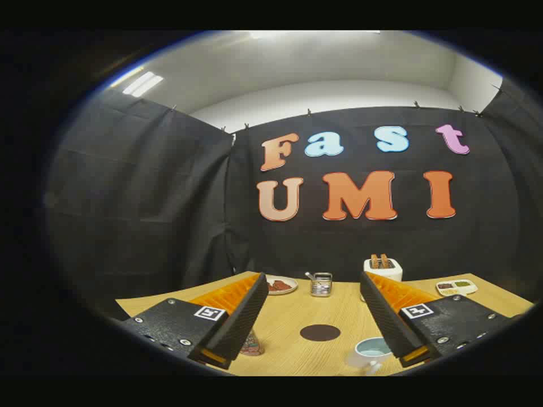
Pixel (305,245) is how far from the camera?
I'd estimate 850 mm.
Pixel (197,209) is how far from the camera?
I'd estimate 1012 mm.
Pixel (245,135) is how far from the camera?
I'd estimate 1158 mm.
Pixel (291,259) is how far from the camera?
I'd estimate 877 mm.
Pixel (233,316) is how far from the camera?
I'd estimate 71 mm.
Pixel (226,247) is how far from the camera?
I'd estimate 1045 mm.
